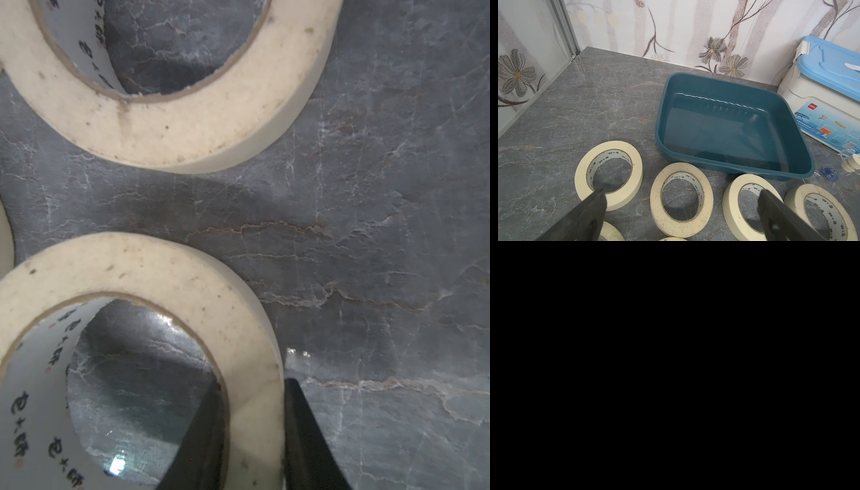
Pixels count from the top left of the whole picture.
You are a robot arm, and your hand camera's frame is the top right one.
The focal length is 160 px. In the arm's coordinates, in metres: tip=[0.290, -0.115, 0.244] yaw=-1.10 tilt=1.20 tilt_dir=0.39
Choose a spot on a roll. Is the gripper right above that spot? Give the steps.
Roll: pixel (680, 168)
Going straight down, the gripper lands at: (653, 236)
Gap right in the image ≈ 0.040 m
Gap up in the image ≈ 0.100 m
Image right, in the arm's axes = (cos(yaw), sin(yaw)) = (cos(-1.10), sin(-1.10)) = (0.454, -0.891)
Image up, in the arm's axes = (-sin(yaw), cos(yaw)) = (0.891, 0.454)
Move = gap right × image right + gap up × image up = 0.040 × (0.454, -0.891) + 0.100 × (0.891, 0.454) = (0.107, 0.010) m
New position = tip + move = (0.290, -0.115) + (0.107, 0.010) = (0.397, -0.105) m
Distance to move = √(0.107² + 0.010²) = 0.107 m
Lined up (within 0.02 m)? 0.107 ≥ 0.02, so no
